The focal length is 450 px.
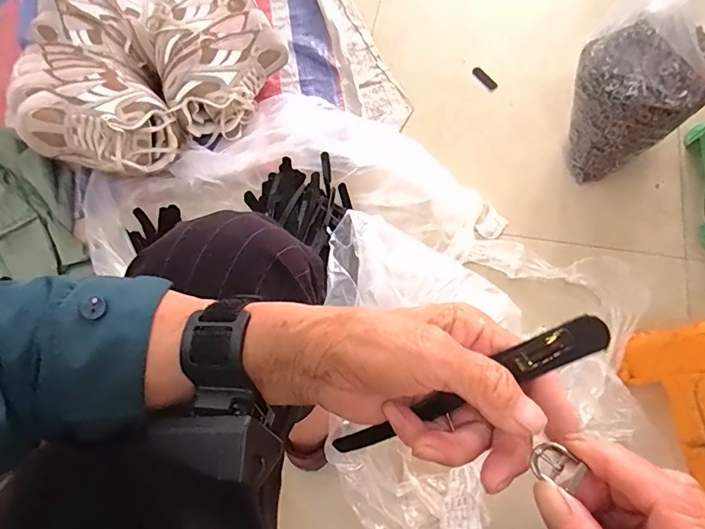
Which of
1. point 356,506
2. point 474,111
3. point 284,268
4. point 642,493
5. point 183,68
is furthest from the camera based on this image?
point 474,111

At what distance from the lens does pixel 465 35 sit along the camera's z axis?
0.946 metres

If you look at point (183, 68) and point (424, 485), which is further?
point (183, 68)

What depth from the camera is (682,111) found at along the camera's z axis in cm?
65.7

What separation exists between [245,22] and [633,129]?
69.1 centimetres

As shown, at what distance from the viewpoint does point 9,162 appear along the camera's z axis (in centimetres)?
89.2

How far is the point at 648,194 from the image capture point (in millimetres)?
779

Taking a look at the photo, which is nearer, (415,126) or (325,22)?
(415,126)

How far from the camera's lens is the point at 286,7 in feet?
3.327

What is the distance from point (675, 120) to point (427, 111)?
0.405 meters

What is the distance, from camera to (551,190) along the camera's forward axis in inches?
31.64

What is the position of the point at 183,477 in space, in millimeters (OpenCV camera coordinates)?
(-113, 142, 299)

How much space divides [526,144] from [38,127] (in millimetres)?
863

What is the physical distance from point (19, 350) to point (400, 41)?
3.045 ft

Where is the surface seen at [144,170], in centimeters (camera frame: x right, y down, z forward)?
(-38.3, -17.3, 82.8)

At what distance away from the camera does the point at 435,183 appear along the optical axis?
80.9 cm

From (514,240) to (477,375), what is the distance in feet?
2.079

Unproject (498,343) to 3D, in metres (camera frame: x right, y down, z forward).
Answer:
(0.069, 0.037, 0.212)

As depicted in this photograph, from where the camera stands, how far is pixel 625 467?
16.2cm

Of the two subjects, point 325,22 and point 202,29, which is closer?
point 202,29

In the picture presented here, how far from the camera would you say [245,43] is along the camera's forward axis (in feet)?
2.683

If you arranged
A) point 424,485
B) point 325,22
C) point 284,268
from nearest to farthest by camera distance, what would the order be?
point 284,268
point 424,485
point 325,22

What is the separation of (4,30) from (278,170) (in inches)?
33.11
